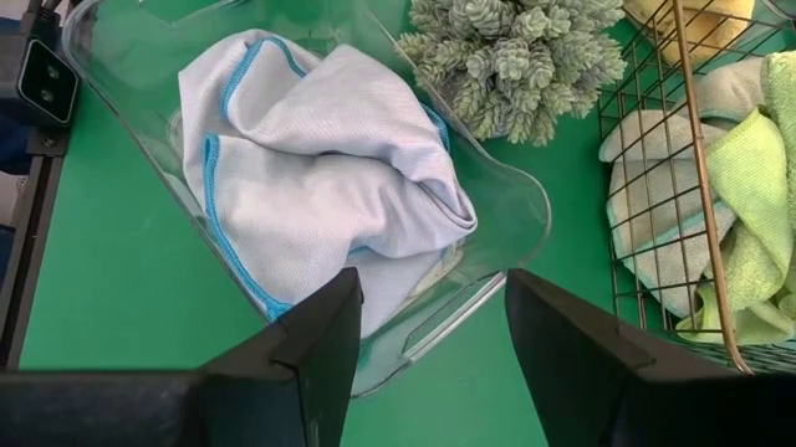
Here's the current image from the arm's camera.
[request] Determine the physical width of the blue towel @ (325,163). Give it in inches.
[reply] 6
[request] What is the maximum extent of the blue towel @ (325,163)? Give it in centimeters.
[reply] 22
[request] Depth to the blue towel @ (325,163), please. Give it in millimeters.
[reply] 267
